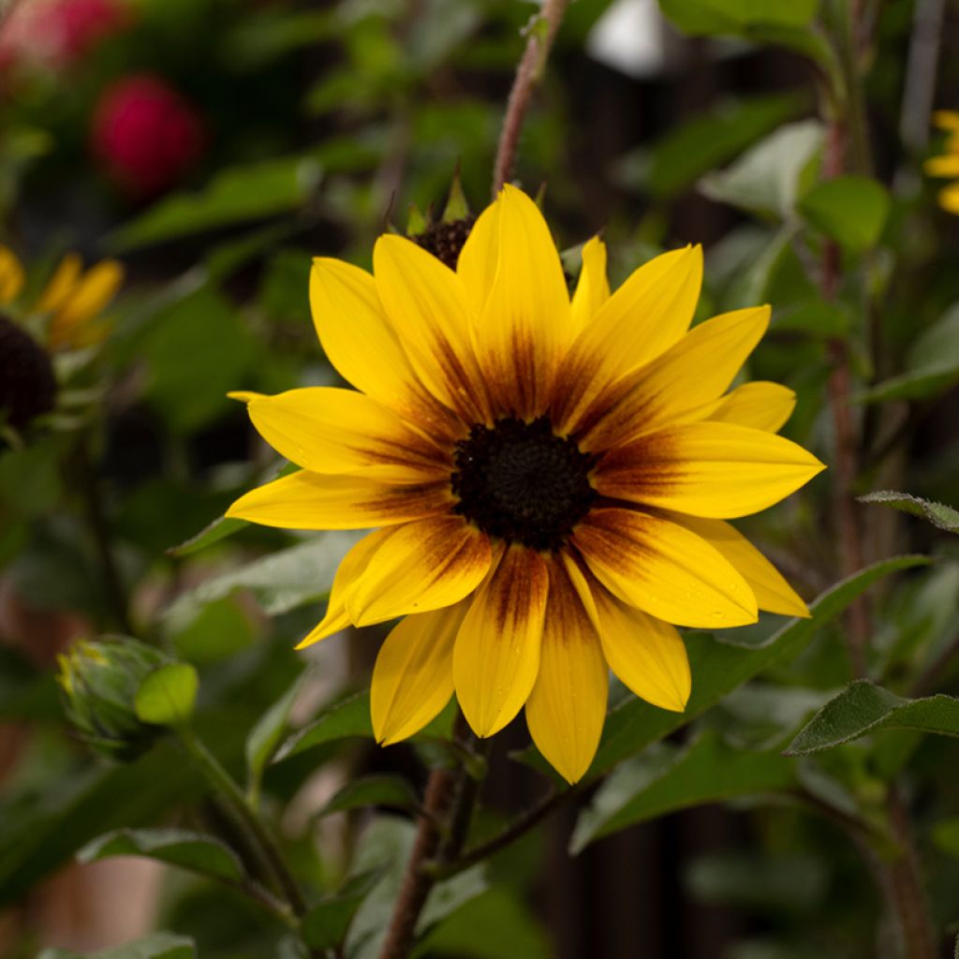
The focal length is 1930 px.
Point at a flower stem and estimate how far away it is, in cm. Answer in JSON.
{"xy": [245, 820], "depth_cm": 40.5}
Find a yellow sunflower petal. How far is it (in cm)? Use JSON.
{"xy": [706, 470], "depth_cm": 33.7}
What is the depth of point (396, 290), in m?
0.337
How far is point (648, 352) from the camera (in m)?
0.342
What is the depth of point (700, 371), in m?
0.343
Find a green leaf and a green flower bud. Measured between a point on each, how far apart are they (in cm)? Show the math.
Green leaf: pixel (731, 669), depth ≈ 37.6 cm
Green flower bud: pixel (110, 694), depth ≈ 39.2 cm
Difference in the image plane ≈ 12.5 cm
Depth difference = 39.2 − 37.6 = 1.6 cm
Straight-line distance = √(difference in the image plane² + depth difference²) = √(12.5² + 1.6²) = 12.6 cm
